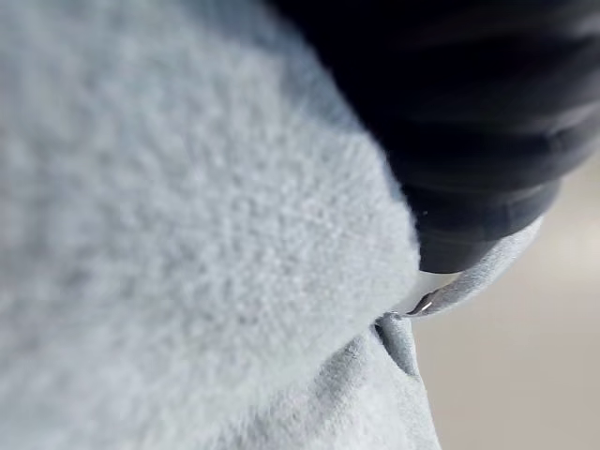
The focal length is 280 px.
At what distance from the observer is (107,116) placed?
4.2 cm

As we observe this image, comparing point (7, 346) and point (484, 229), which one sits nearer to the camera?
point (7, 346)

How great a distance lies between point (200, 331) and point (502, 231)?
7.4 cm

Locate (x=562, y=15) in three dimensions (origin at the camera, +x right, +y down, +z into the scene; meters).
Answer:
(0.037, -0.032, 0.041)

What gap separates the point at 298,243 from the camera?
6.4 centimetres

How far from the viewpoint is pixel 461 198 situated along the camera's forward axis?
64mm

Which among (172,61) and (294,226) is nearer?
(172,61)

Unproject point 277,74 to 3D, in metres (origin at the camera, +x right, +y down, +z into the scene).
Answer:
(-0.006, -0.030, 0.054)

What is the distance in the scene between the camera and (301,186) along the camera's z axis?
2.48 inches

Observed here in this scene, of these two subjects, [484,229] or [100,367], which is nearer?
[100,367]

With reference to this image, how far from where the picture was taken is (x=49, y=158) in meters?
0.040

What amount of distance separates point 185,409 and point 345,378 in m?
0.043

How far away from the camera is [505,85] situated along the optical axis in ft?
0.164

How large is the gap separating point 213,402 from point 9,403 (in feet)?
0.110

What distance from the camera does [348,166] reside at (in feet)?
0.214

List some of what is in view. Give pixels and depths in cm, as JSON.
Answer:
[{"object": "grey cloth", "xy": [169, 233], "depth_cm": 4.7}]

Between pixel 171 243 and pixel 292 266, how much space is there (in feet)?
0.090

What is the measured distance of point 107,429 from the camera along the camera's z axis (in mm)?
46
